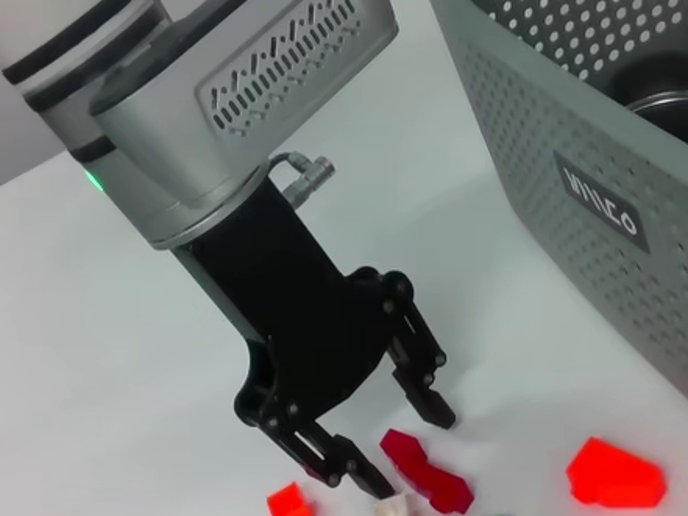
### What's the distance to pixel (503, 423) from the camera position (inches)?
The depth is 16.4 in.

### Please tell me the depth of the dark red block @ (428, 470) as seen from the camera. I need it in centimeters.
It's about 40.0 cm away.

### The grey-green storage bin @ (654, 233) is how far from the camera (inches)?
Estimated at 12.4 in.

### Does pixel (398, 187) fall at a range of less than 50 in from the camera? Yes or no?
yes

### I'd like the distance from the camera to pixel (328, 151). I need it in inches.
Its depth is about 24.8 in.

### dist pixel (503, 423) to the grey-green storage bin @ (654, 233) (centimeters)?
13.3 cm or so.

